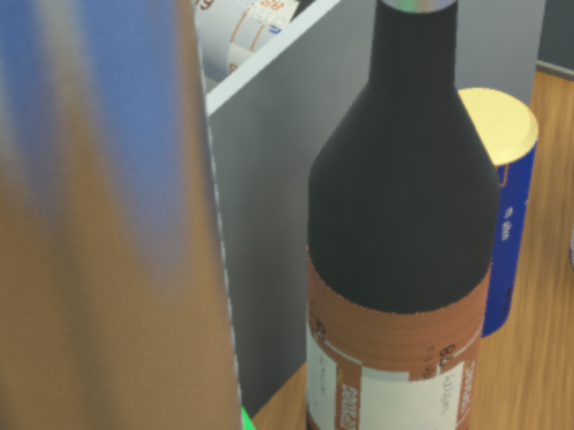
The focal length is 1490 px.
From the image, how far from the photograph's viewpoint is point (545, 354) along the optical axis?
2.576 feet

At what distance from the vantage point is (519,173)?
708 mm

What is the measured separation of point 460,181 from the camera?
577 millimetres

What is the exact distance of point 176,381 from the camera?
0.395 m

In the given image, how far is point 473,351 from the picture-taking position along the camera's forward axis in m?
0.652

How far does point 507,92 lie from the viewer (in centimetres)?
85.3

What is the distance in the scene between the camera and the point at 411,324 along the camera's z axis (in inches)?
24.08

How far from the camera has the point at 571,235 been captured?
0.827m
